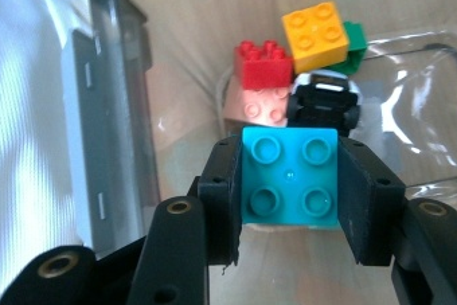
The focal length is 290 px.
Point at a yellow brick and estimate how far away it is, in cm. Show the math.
Pixel: (317, 38)
Edges: (309, 9), (324, 66)
Span in pixels = sqrt((324 - 309)^2 + (66 - 9)^2) = 59 px
Real span: about 3.5 cm
Distance = focal length * real span / span in pixels = 290 * 3.5 / 59 = 17.2 cm
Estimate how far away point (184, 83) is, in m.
0.23
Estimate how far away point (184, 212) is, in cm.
6.9
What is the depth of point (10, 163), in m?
0.20
